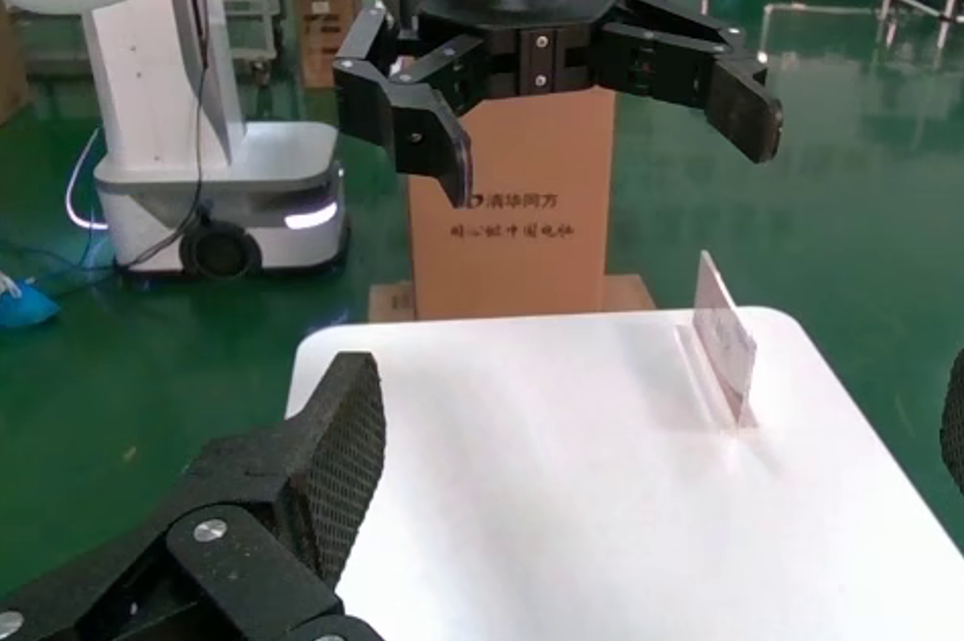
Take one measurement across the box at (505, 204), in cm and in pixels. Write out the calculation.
Physical size ~ 34.5 cm
Edges: (409, 209), (608, 200)
Apparent size = sqrt((608 - 409)**2 + (209 - 200)**2) = 199 px
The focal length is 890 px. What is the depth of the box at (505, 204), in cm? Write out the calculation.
Depth = focal length * physical size / apparent size = 890 * 34.5 / 199 = 154.3 cm
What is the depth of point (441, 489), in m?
0.766
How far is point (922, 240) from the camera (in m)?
2.612
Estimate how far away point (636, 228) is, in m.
2.658
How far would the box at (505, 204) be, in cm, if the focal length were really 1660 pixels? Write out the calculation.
Depth = focal length * physical size / apparent size = 1660 * 34.5 / 199 = 287.8 cm
